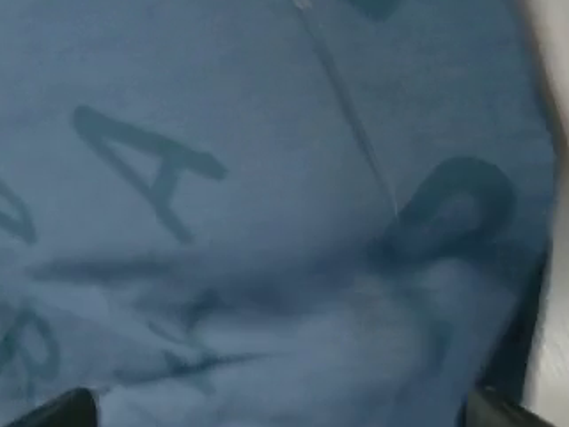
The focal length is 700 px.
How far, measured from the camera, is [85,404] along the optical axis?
13.5 centimetres

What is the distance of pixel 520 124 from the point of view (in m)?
0.16

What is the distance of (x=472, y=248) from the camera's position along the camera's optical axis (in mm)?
189

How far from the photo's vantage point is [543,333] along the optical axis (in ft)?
0.65

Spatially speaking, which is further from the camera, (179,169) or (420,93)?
(179,169)

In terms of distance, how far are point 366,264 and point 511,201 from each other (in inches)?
2.15

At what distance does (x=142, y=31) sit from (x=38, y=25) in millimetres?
43

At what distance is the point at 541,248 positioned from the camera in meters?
0.18

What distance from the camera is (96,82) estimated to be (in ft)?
0.75

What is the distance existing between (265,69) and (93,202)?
0.11 m

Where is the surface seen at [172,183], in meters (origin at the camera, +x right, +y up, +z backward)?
(-0.038, 0.010, -0.240)

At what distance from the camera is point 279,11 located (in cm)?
17.9

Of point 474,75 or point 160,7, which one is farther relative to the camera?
point 160,7

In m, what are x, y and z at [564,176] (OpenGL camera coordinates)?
(0.066, 0.009, -0.165)

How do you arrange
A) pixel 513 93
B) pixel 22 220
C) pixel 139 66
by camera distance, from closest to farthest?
pixel 513 93 < pixel 139 66 < pixel 22 220

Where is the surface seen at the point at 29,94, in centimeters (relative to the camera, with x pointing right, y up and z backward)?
(-9.0, 4.1, -25.1)

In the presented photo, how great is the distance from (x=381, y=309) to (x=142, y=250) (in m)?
0.10

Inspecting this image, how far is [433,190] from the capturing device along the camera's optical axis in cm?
18.5

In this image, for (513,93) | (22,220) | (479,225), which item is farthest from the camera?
(22,220)

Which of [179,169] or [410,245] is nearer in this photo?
[410,245]

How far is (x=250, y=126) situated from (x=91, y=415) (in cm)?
9.8

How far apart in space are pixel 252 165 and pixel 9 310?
0.23m

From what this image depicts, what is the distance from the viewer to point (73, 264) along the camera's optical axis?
0.31m
